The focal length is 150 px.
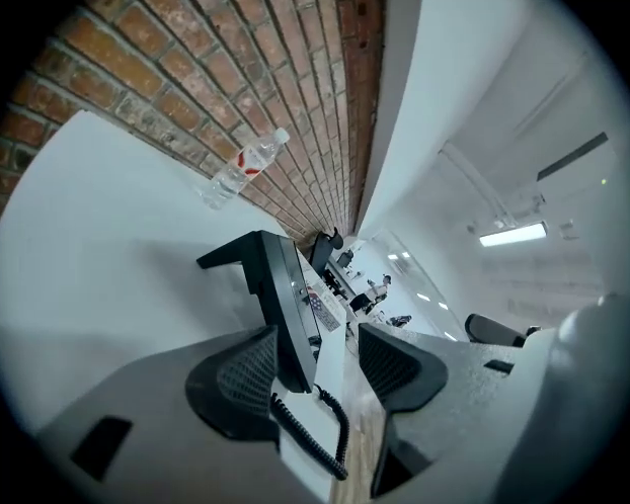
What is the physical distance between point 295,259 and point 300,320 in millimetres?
95

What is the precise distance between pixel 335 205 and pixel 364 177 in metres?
0.334

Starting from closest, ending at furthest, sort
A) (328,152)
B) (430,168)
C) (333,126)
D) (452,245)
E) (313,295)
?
(313,295)
(333,126)
(328,152)
(430,168)
(452,245)

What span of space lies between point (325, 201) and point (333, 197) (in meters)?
0.079

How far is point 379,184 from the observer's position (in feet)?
3.482

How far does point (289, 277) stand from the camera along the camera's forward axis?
0.622 feet

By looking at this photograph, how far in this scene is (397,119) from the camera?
46.2cm

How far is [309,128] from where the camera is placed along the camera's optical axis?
458 millimetres

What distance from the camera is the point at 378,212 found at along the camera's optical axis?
222.3cm

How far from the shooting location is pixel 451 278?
2721mm

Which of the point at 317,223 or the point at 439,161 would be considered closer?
the point at 317,223

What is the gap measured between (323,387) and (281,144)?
465 mm

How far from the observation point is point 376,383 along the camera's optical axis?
0.066 m

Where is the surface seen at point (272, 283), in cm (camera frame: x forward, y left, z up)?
(14.4, 4.1, -3.1)

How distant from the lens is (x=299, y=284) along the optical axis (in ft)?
0.725

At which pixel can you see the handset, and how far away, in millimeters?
(284, 307), 149 millimeters

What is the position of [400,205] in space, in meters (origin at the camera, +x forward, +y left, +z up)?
(3.074, -1.901, 1.035)

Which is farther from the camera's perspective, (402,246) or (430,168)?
(402,246)
